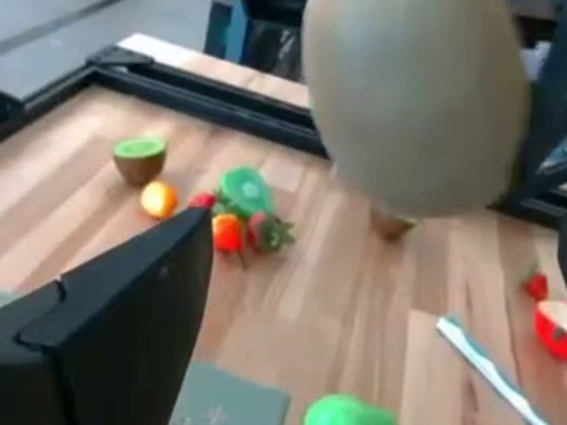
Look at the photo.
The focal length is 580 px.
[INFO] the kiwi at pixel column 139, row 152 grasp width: 0.04 m.
